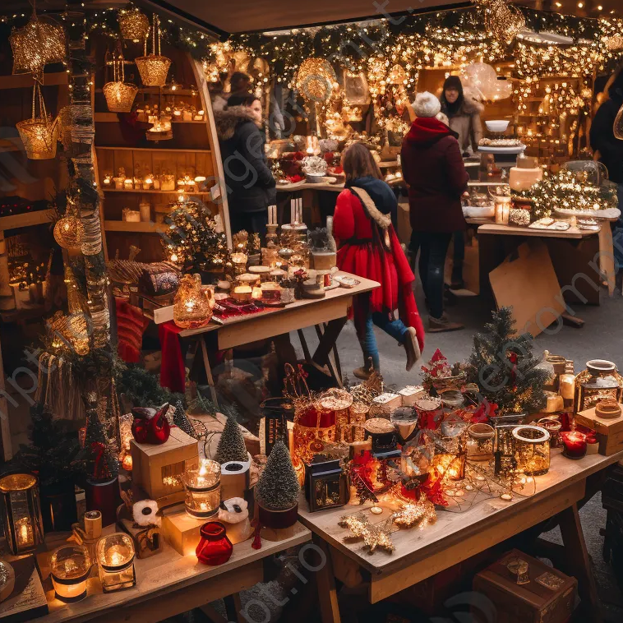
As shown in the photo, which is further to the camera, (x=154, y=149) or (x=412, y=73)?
(x=412, y=73)

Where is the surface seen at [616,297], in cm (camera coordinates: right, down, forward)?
(286, -13, 753)

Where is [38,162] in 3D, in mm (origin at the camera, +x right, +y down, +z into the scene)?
(-1831, -998, 5491)

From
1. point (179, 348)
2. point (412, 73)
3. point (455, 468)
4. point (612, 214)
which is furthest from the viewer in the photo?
point (412, 73)

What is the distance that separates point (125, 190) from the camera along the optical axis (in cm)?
635

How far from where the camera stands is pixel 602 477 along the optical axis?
313 centimetres

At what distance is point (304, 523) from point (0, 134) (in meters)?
3.65

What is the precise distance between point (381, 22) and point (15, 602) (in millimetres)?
7553

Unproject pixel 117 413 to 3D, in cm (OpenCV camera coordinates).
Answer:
(-69, 36, 288)

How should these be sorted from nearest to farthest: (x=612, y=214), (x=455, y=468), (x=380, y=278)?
(x=455, y=468) → (x=380, y=278) → (x=612, y=214)

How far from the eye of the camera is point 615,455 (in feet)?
10.1

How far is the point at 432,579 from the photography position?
3083 mm

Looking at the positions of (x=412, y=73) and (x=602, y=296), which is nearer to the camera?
(x=602, y=296)

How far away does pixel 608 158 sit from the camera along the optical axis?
7580 mm

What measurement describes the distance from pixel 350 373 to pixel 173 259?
5.36 ft

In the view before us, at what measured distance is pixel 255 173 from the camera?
21.9ft

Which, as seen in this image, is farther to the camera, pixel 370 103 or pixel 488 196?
pixel 370 103

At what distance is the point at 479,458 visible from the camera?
9.81 feet

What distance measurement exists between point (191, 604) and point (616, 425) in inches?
67.4

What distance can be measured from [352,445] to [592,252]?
4.94 meters

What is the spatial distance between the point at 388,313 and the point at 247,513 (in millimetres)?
3247

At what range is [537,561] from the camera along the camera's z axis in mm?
3079

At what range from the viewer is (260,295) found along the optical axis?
481 cm
